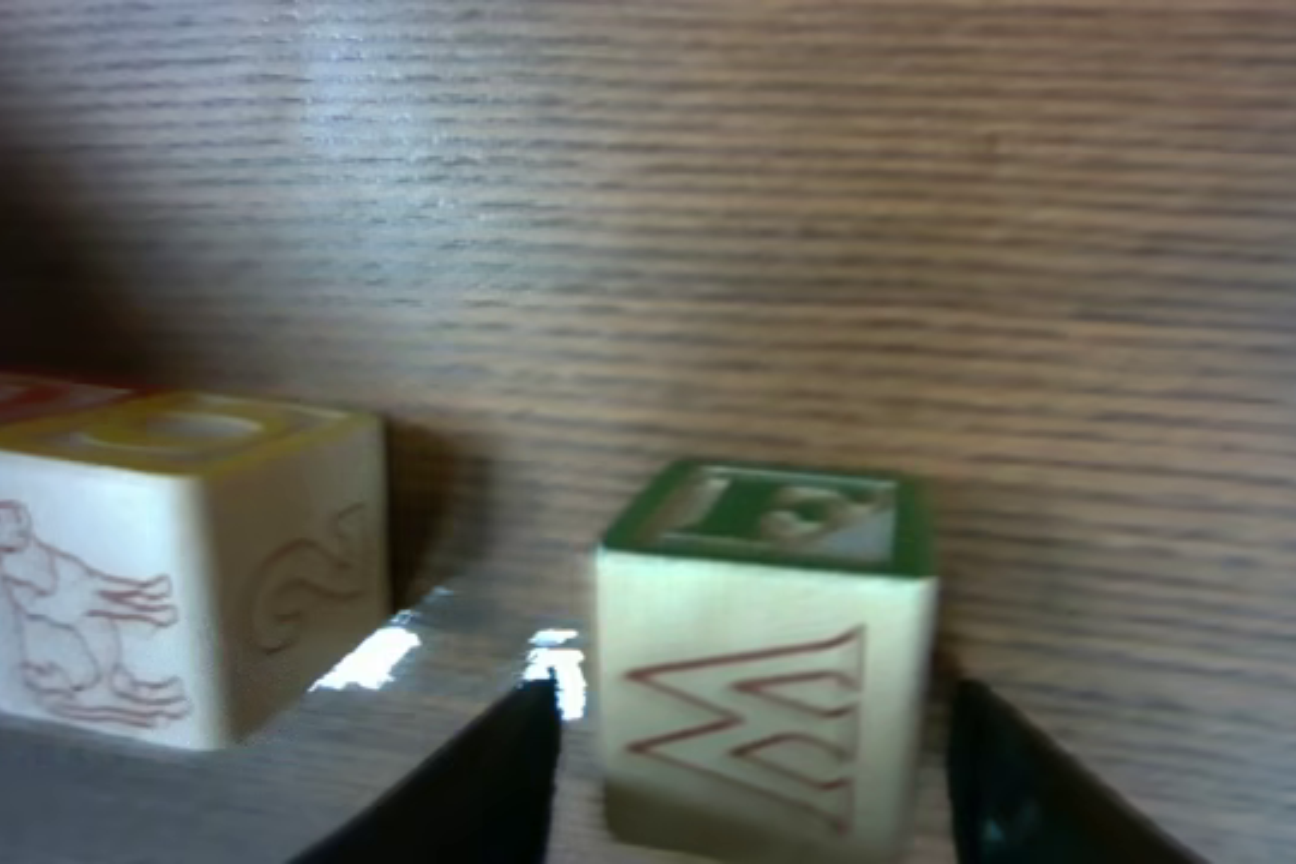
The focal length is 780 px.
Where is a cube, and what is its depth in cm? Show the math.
Position in the image: (764, 560)
Edge pixels: (598, 661), (927, 661)
Size in pixels = 927 - 598 = 329 px
Real size ≈ 2.9 cm
Distance from the camera = focal length * real size / size in pixels = 780 * 2.9 / 329 = 6.9 cm
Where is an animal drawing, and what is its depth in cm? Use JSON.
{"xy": [85, 608], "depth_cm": 7.7}
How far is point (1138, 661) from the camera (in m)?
0.09
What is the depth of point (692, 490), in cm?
8.5
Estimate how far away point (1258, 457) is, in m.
0.09
